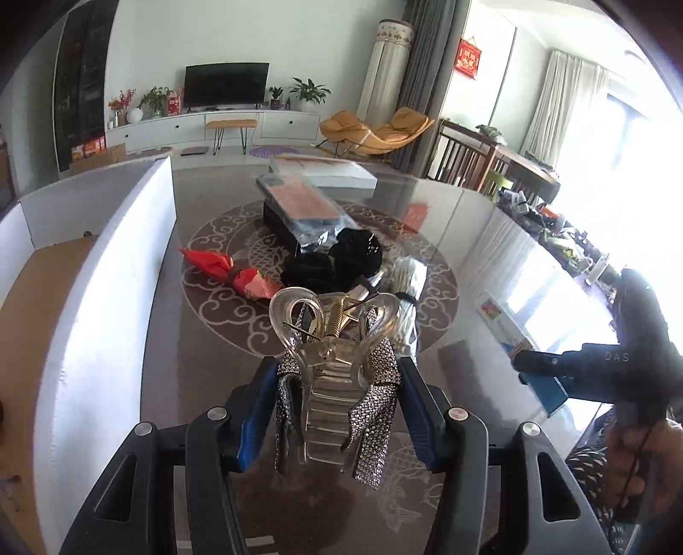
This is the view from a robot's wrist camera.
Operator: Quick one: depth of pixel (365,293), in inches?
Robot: 10.5 inches.
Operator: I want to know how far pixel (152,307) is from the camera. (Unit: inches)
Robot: 8.8 inches.
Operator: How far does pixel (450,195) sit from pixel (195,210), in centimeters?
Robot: 65.1 centimeters.
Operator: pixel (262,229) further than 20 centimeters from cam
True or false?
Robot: True.
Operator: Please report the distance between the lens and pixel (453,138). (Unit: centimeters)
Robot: 200.9 centimeters.
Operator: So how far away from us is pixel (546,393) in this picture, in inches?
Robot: 5.9 inches.
